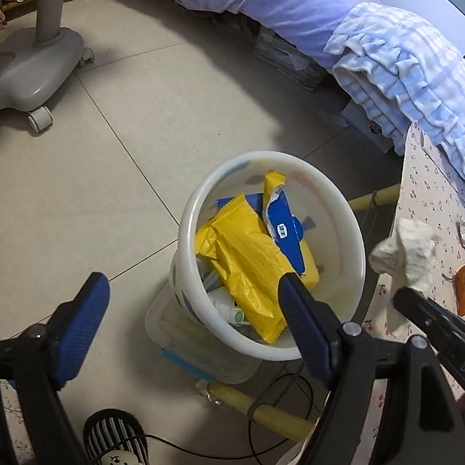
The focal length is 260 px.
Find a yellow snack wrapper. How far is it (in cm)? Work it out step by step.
Location: (245, 257)
Edges: (228, 290), (279, 250)
Size in pixels = √((279 - 228)² + (290 - 250)²) = 65 px
Real size ≈ 5.5 cm
Depth = focal length · real size / size in pixels = 260 · 5.5 / 65 = 22.0 cm
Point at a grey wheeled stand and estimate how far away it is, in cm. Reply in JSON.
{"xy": [19, 73], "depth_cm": 49.8}
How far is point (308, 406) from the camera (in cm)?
41.6
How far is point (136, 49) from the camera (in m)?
0.768
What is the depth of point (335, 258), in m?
0.253
